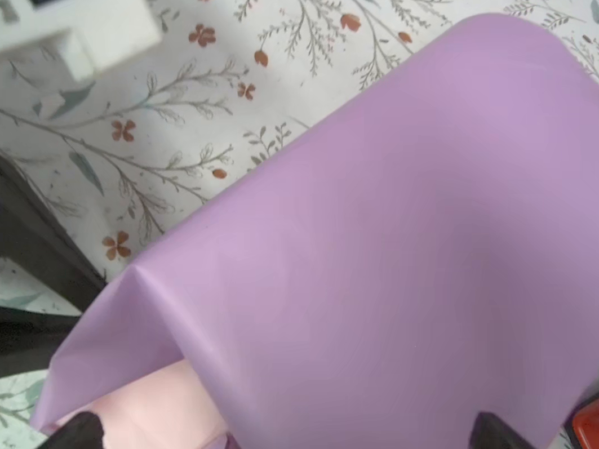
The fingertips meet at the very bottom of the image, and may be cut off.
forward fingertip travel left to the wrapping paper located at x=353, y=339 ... 0.033 m.
